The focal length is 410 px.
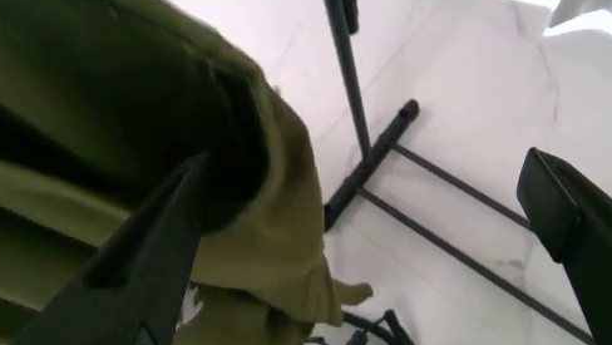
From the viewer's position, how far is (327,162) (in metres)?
1.041

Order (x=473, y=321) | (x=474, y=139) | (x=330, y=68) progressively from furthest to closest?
(x=330, y=68) > (x=474, y=139) > (x=473, y=321)

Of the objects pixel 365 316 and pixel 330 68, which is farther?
pixel 330 68

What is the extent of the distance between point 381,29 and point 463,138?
0.419m

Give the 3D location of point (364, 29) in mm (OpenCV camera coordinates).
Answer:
(173, -422, 1177)

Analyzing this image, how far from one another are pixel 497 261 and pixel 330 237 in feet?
1.230

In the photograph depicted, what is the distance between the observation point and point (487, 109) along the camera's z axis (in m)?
0.985

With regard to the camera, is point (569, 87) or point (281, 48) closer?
point (569, 87)

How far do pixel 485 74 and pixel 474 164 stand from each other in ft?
0.863

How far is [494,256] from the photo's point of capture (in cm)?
84.9

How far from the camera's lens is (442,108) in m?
1.019

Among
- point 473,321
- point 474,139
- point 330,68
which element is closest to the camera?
point 473,321

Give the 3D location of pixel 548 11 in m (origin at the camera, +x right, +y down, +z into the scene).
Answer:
(0.655, -0.434, 1.030)

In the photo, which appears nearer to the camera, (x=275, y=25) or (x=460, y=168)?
(x=460, y=168)

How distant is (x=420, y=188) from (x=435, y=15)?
53.3cm

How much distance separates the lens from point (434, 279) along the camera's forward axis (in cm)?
86.7

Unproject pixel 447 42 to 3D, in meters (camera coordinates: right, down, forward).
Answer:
(0.393, -0.363, 1.091)

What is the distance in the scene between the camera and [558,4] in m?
0.976

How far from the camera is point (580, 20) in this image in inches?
38.90

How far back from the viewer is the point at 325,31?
3.963 feet

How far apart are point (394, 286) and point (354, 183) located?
0.253m

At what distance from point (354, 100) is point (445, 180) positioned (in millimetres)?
352

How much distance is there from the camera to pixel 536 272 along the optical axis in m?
0.814
